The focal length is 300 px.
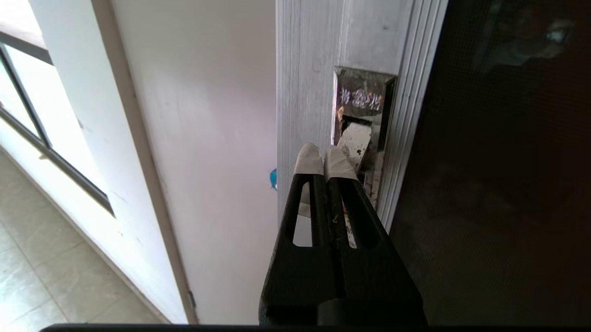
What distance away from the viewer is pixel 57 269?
179.9 centimetres

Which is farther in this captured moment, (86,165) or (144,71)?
(86,165)

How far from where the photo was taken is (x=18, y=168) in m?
2.687

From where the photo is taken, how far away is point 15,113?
7.112 ft

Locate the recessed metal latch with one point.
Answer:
(362, 117)

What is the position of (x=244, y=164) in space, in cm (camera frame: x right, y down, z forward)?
(-9.6, -0.3, 56.0)

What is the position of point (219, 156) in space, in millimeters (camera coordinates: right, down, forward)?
(-155, -21, 602)

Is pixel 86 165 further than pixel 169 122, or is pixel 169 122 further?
pixel 86 165

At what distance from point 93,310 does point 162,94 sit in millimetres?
1538

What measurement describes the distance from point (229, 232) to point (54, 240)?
1.965m

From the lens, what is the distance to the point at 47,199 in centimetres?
233.0

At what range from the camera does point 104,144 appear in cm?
92.4

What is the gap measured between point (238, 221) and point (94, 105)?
0.558 metres

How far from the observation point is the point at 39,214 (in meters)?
2.194

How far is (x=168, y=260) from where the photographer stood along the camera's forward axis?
1.029 m

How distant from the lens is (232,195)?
63.6 cm

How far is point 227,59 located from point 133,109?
0.407 m

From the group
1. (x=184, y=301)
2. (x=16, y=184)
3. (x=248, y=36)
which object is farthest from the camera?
(x=16, y=184)

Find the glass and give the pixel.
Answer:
(508, 184)
